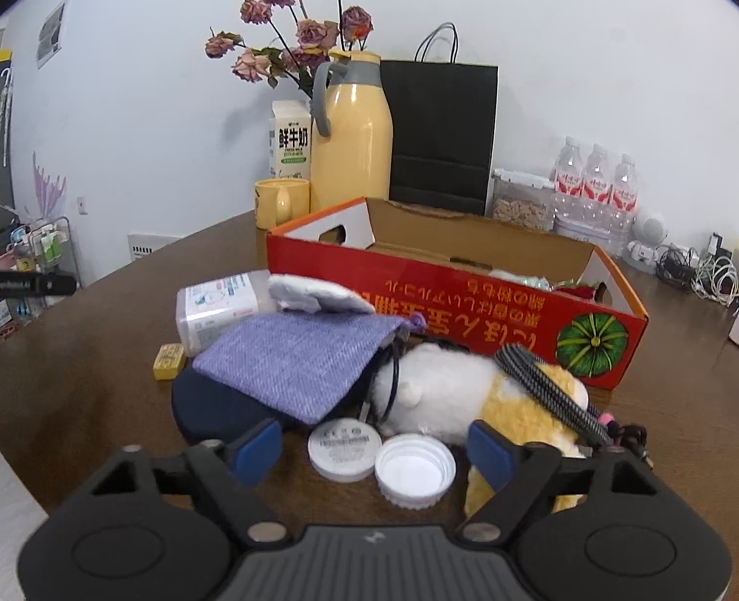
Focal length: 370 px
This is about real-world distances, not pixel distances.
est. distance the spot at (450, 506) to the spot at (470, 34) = 835 millimetres.
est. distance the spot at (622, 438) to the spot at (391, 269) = 206 millimetres.
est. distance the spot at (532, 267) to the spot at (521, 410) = 348 millimetres.
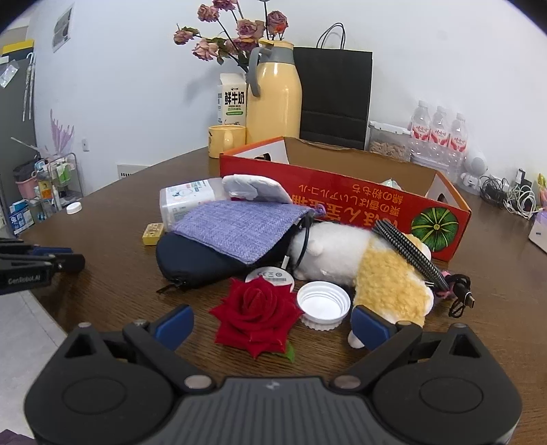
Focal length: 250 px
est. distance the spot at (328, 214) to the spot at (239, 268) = 145 millimetres.
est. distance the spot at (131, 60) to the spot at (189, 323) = 1353 millimetres.
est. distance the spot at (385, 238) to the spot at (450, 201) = 211 millimetres.
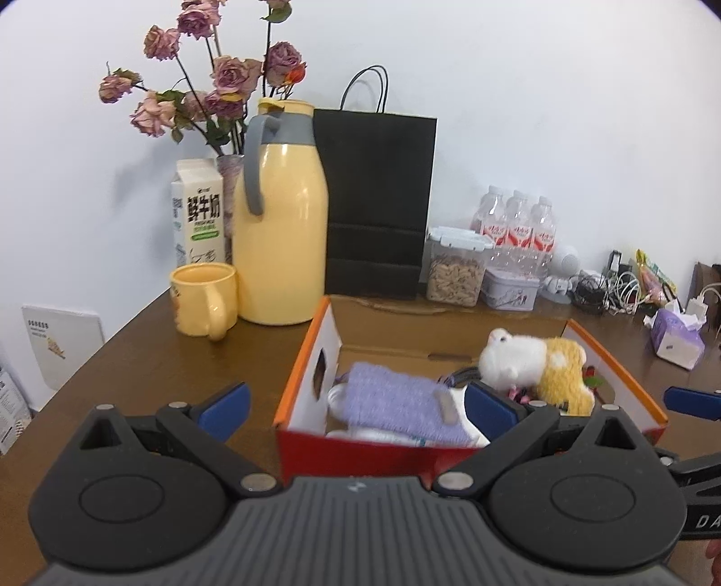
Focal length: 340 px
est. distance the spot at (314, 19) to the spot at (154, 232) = 593 millimetres.
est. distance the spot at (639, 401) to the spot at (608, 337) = 366 millimetres.
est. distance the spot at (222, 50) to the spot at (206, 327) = 589 millimetres.
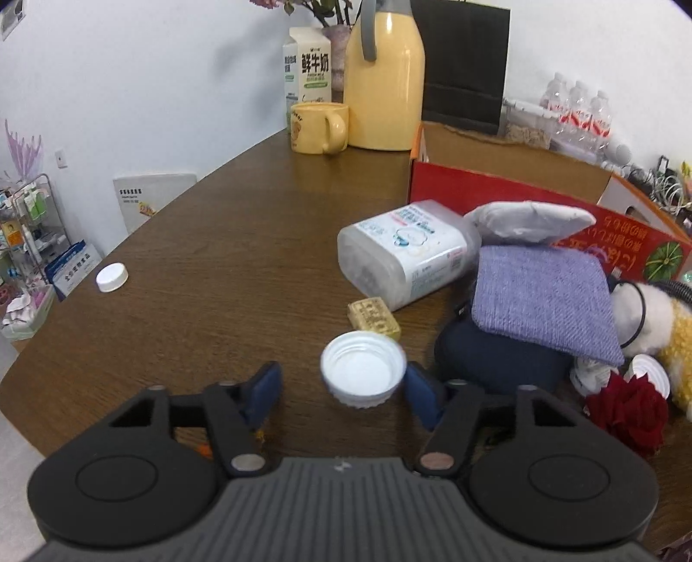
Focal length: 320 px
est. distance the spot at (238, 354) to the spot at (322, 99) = 565 millimetres.
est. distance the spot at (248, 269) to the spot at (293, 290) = 47 millimetres.
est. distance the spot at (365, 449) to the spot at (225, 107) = 910 millimetres.
